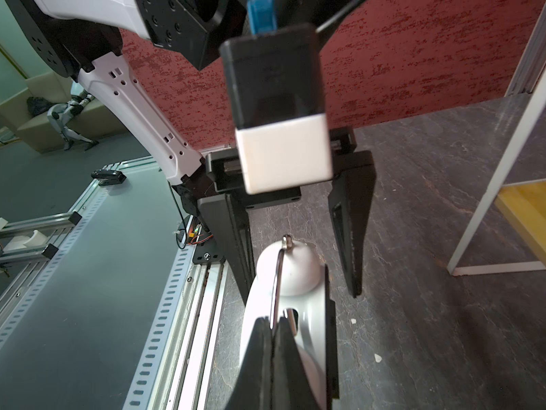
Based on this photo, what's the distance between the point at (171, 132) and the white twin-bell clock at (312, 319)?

36.1 cm

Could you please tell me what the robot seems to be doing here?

Gripping a white object

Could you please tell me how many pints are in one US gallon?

Eight pints

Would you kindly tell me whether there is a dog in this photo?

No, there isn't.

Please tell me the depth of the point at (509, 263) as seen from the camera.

33.6 cm

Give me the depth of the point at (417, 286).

34.7 cm

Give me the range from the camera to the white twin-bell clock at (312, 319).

11.2 cm

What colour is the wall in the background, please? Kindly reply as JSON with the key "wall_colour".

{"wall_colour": "red"}

